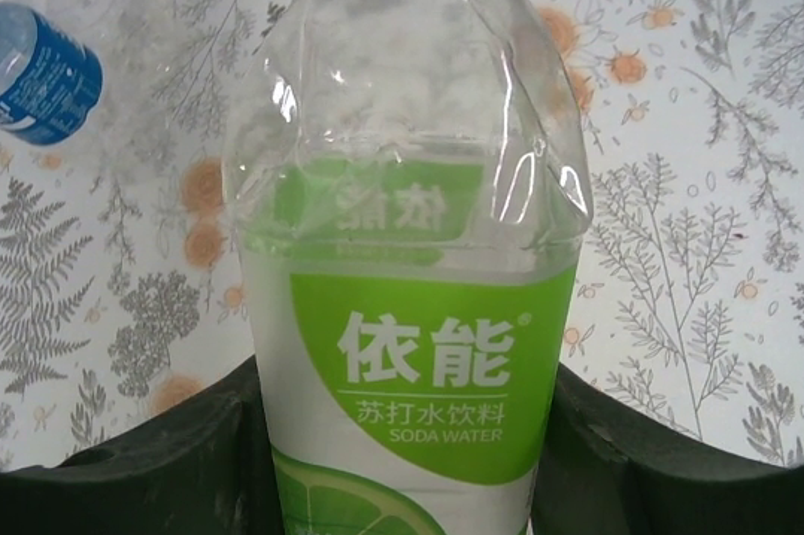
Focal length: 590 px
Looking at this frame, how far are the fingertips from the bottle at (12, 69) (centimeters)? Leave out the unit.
27.4
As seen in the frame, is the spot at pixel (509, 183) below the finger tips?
no
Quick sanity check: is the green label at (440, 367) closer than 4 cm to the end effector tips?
no
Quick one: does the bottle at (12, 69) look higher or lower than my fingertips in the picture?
higher
